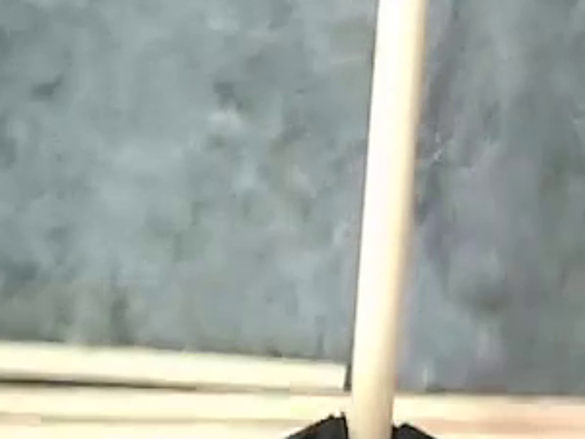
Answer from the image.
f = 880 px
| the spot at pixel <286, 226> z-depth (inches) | 6.4 |
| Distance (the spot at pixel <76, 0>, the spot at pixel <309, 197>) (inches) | 2.0 |
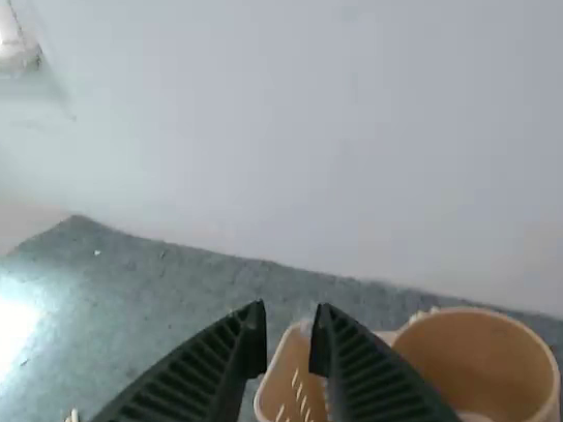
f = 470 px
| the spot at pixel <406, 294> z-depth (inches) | 19.4 |
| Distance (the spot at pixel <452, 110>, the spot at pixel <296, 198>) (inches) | 7.3 |
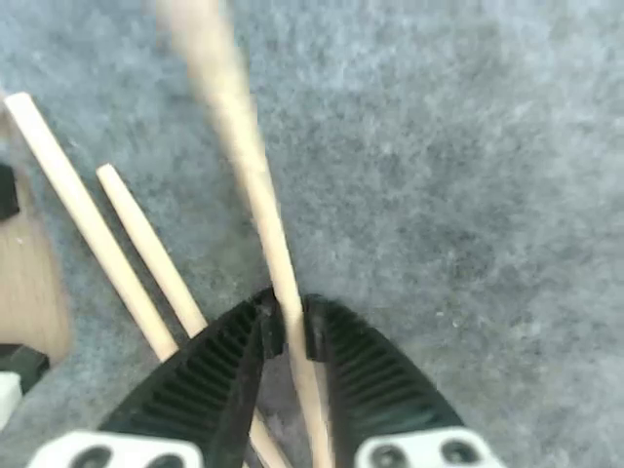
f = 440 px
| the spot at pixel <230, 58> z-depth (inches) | 4.6 |
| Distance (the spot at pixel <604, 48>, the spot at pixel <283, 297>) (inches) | 4.4 |
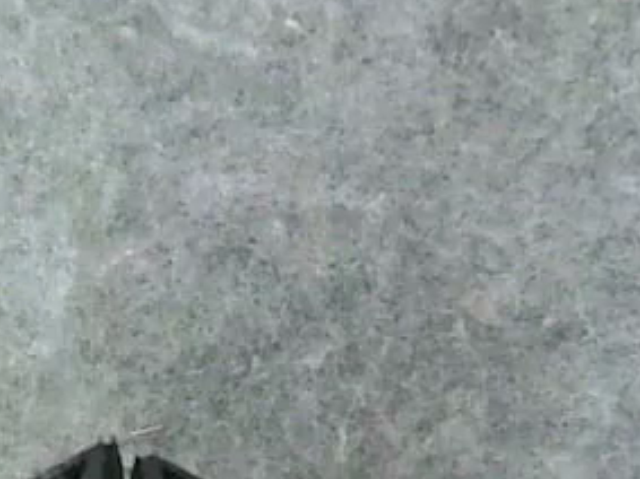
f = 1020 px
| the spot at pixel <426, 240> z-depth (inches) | 6.9 |
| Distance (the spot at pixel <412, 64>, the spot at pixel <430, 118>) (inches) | 0.4 |
